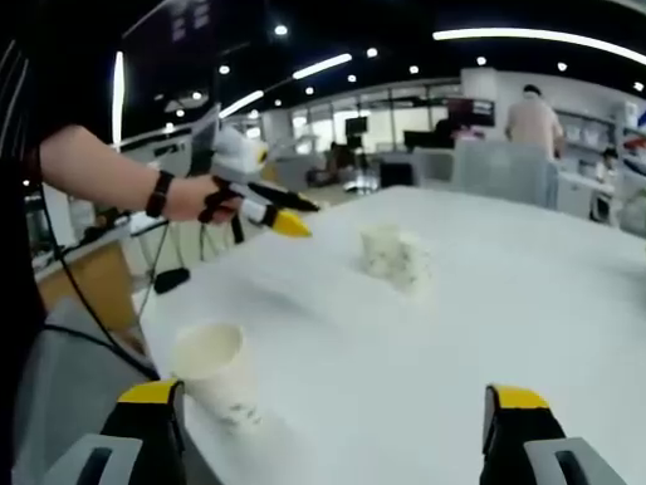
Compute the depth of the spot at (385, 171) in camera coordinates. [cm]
It's 439 cm away.

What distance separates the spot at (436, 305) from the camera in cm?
36 cm or so.

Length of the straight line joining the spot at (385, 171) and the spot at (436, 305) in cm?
roughly 433 cm

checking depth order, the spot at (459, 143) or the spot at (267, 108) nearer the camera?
The spot at (459, 143) is nearer the lens.

